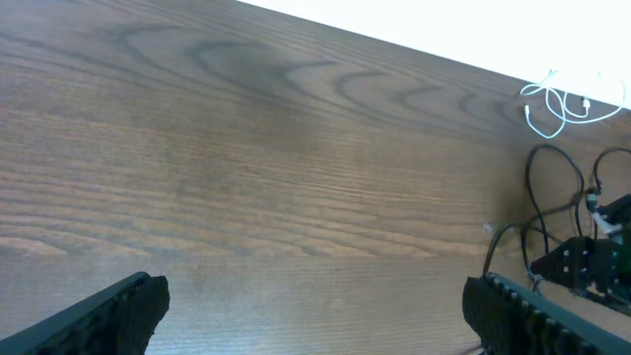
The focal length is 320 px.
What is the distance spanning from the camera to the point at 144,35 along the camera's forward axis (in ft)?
1.293

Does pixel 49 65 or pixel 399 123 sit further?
pixel 399 123

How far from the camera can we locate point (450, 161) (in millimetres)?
522

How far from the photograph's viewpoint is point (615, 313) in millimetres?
573

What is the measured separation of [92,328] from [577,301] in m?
0.715

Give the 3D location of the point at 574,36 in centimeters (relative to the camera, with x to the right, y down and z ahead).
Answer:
(43.3, -23.6, 52.9)

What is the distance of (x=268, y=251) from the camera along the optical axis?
38.3cm

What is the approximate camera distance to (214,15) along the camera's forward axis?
435 mm

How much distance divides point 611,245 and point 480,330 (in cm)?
41.1

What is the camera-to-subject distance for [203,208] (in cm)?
36.9

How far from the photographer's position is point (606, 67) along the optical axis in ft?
2.017

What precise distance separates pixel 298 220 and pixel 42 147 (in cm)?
28.2

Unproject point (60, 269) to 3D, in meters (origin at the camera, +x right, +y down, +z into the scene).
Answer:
(-0.246, 0.088, 0.308)

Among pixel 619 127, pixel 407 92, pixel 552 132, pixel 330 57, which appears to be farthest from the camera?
pixel 619 127

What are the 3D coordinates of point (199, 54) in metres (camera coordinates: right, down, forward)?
(-0.149, -0.159, 0.414)

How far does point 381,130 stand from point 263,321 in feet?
1.015

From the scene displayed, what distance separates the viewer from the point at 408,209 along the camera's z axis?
18.47 inches

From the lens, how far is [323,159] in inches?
17.34

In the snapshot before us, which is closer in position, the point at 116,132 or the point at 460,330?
the point at 116,132

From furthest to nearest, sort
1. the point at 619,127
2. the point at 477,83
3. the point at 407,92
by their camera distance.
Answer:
the point at 619,127
the point at 477,83
the point at 407,92

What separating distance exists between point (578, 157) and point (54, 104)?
879 mm

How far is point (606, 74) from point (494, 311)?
2.646ft

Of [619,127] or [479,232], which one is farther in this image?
[619,127]
